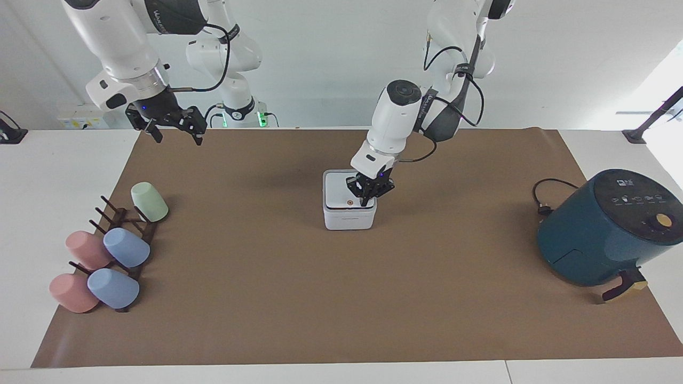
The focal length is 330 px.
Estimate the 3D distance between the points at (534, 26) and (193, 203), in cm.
174.5
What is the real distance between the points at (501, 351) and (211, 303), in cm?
74.3
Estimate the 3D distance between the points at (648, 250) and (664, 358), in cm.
32.1
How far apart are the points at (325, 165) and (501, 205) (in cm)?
59.5
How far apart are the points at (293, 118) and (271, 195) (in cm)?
105.5
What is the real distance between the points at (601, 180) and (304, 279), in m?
0.79
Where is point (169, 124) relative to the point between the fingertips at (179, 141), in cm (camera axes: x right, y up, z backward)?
1.9, 2.2, 7.8
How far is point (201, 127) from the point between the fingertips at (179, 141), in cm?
8.7
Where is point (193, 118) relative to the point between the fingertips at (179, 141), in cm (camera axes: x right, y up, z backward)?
7.1, 3.3, 8.7
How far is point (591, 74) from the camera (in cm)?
184.2
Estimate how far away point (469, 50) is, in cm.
71.2
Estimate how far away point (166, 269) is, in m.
0.91
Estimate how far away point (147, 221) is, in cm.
96.3
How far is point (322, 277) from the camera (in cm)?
90.6
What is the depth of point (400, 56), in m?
1.70
